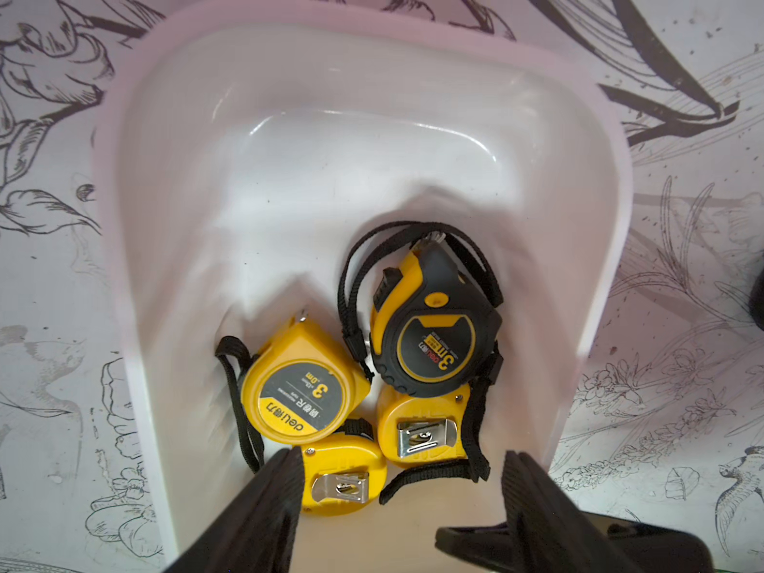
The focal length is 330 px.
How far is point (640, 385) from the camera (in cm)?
23.3
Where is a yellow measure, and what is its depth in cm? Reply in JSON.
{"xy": [306, 385], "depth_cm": 15.9}
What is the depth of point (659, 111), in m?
0.166
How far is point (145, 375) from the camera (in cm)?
11.0
